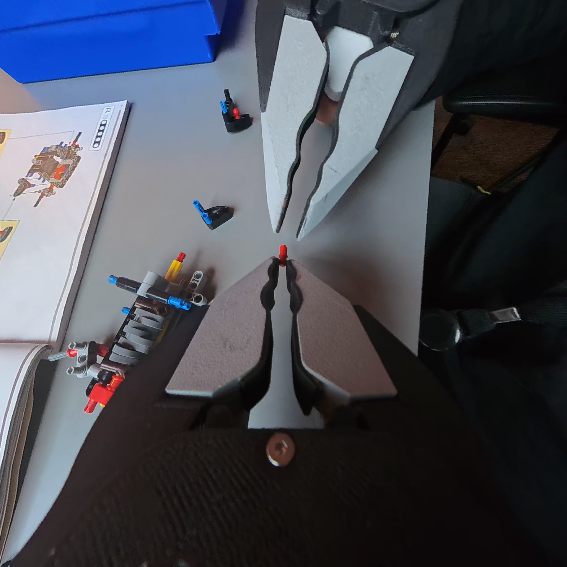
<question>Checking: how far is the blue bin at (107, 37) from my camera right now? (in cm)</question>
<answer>25.0 centimetres</answer>
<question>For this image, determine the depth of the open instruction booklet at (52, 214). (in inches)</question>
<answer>8.7 inches</answer>
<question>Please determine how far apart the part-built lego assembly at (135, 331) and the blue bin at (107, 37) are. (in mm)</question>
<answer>321 millimetres</answer>
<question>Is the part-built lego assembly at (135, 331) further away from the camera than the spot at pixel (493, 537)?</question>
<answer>yes</answer>
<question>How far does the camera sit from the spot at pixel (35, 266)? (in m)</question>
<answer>0.206 metres</answer>
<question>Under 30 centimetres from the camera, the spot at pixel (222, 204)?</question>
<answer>yes</answer>
